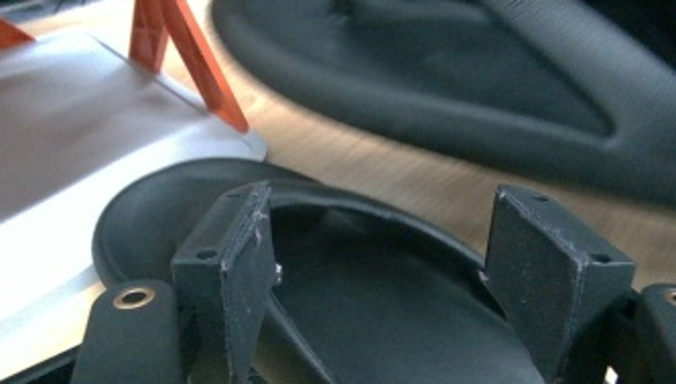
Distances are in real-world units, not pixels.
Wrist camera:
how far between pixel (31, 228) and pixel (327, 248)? about 15.8 cm
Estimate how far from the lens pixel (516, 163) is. about 15.4 cm
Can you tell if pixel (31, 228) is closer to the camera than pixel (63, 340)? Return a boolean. false
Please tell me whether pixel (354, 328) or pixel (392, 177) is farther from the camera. pixel (392, 177)
